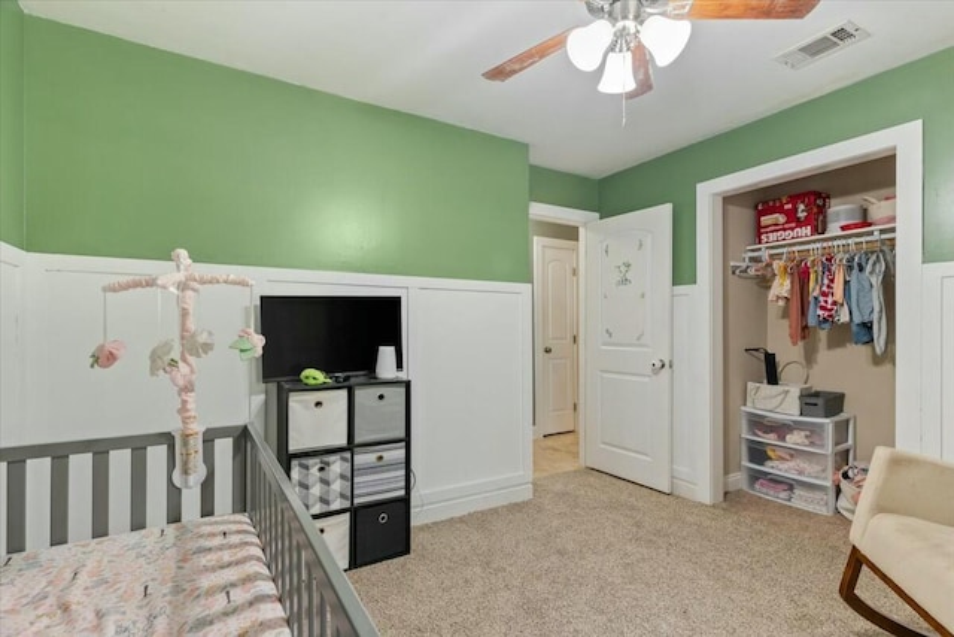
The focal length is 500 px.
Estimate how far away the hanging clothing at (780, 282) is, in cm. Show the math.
Edges: (784, 260), (778, 304)
True span: about 28.4 cm
Span in the image = sqrt((784 - 778)^2 + (304 - 260)^2) = 44 px
Depth = focal length * true span / span in the image = 500 * 28.4 / 44 = 322.7 cm
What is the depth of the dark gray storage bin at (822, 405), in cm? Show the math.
Edges: (799, 403), (844, 404)
True span: about 28.2 cm
Span in the image = sqrt((844 - 799)^2 + (404 - 403)^2) = 45 px
Depth = focal length * true span / span in the image = 500 * 28.2 / 45 = 313.3 cm
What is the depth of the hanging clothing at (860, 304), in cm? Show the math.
Edges: (857, 272), (864, 344)
True span: about 41.1 cm
Span in the image = sqrt((864 - 857)^2 + (344 - 272)^2) = 72 px
Depth = focal length * true span / span in the image = 500 * 41.1 / 72 = 285.4 cm
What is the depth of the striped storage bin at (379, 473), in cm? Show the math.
Edges: (379, 445), (379, 500)
True span: about 26.6 cm
Span in the image = 500 - 445 = 55 px
Depth = focal length * true span / span in the image = 500 * 26.6 / 55 = 241.8 cm
